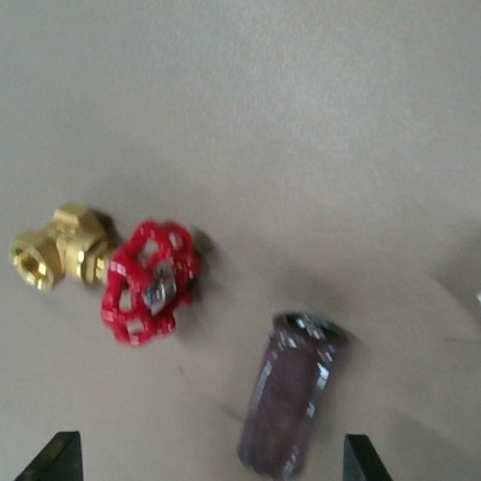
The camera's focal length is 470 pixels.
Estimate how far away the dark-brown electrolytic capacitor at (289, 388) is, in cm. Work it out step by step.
Physical span: about 6.7 cm
Opposite edges: (262, 473), (314, 315)
Span in the image = sqrt((314 - 262)^2 + (473 - 315)^2) = 166 px
Distance = focal length * physical span / span in the image = 470 * 6.7 / 166 = 19.0 cm
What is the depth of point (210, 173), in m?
0.20
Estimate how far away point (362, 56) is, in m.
0.17
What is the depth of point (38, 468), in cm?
12.5
